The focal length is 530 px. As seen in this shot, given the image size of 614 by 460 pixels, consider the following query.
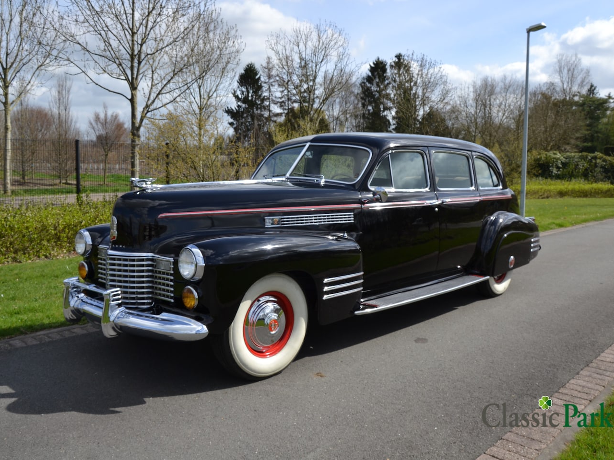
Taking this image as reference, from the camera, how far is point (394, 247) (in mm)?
5116

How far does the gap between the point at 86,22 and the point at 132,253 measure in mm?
10546

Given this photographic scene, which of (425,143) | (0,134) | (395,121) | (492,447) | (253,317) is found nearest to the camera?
(492,447)

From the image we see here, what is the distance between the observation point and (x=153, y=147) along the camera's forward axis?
1155 centimetres

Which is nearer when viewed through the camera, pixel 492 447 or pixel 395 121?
pixel 492 447

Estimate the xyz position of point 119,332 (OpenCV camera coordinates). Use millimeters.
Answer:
(-1318, 722, 3723)

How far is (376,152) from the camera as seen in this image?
17.1 feet

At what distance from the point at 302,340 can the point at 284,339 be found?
0.66ft

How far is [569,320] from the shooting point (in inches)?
224

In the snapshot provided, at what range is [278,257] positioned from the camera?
3890mm

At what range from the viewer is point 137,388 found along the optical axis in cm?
381

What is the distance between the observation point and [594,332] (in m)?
5.27

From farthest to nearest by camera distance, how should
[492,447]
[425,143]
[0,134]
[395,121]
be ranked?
[395,121] → [0,134] → [425,143] → [492,447]

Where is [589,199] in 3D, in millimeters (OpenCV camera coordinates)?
(13113, -1415, 24997)

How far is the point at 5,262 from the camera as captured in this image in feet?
26.3

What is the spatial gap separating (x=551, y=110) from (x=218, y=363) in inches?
1574

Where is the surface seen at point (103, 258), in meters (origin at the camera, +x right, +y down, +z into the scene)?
(-1.68, 0.24, 4.37)

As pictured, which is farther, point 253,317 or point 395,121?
point 395,121

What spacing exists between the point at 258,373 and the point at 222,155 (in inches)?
324

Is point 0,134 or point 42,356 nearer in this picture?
point 42,356

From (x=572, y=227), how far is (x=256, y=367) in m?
12.3

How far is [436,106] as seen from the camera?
29447 millimetres

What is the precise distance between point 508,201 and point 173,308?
473cm
